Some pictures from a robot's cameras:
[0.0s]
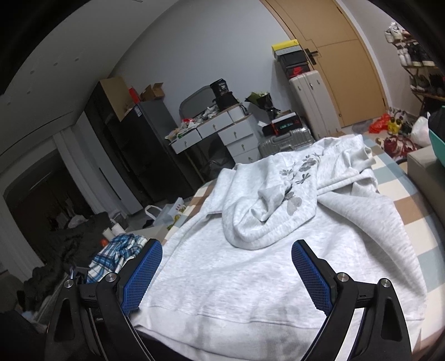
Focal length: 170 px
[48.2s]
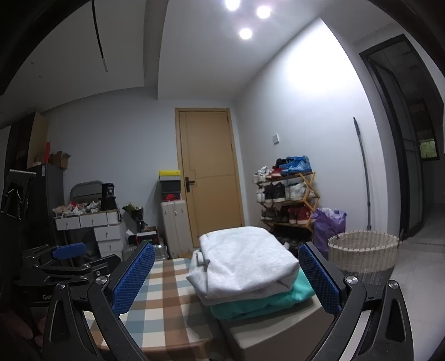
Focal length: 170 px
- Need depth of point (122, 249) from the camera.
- Roughly 137 cm.
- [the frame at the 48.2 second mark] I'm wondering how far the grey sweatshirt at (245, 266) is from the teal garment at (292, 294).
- Roughly 13 cm.
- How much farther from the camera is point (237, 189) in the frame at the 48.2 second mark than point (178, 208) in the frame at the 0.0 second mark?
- 138 cm.
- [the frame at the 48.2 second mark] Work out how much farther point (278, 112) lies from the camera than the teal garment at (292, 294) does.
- Roughly 133 cm.
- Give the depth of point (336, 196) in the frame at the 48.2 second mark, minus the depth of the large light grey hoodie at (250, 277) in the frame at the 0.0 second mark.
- 88 cm.
